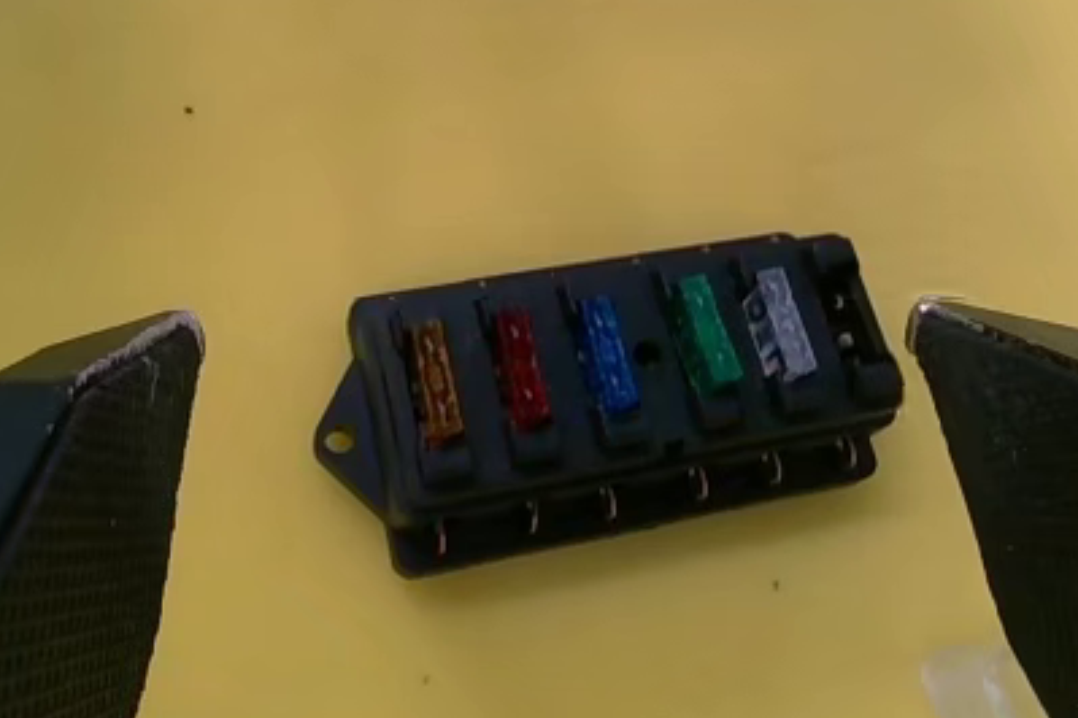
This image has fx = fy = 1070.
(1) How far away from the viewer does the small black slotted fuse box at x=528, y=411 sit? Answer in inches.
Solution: ~6.5 inches
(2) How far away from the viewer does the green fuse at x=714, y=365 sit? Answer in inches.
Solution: ~6.7 inches
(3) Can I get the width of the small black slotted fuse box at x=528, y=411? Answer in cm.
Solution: ~4.6 centimeters
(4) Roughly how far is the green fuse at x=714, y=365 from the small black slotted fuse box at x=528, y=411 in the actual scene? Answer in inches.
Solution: ~1.2 inches
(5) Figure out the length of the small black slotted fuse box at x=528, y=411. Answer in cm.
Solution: ~9.9 centimeters
